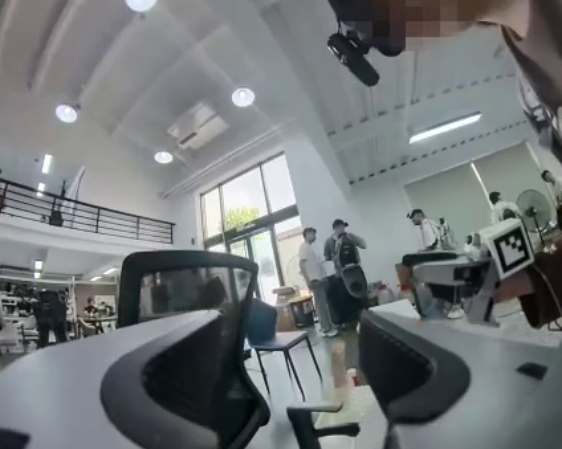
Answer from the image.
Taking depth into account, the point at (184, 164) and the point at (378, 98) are 6.334 m apart.
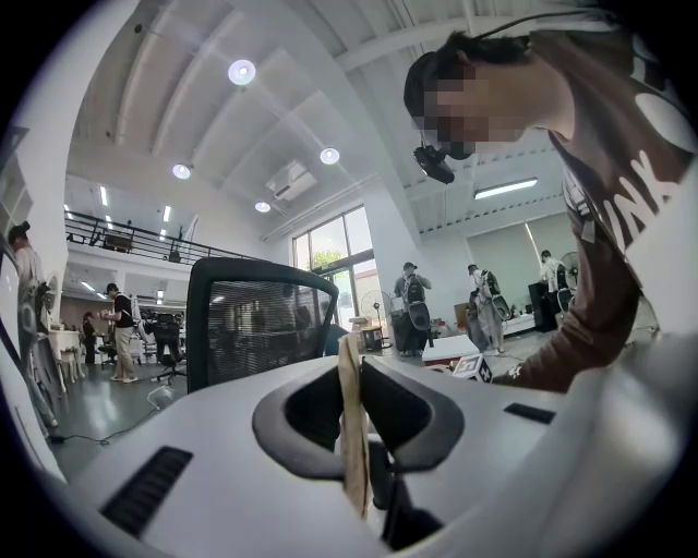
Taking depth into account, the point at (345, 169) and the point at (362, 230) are 2.028 m apart.
